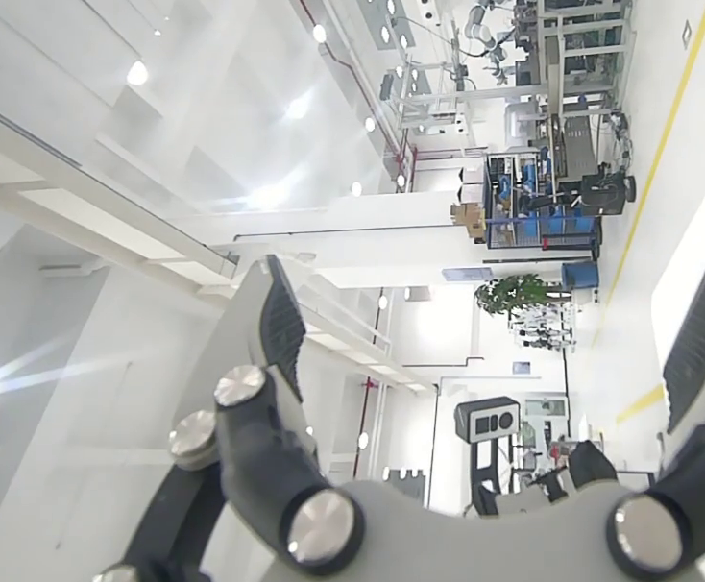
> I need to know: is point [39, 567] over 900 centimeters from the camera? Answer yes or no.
No.
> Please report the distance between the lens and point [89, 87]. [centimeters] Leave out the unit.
381.1
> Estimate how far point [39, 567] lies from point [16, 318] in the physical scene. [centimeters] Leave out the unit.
210.8
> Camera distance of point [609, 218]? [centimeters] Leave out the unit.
430.0
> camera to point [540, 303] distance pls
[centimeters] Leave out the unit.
570.5
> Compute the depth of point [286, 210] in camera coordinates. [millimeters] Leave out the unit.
6277
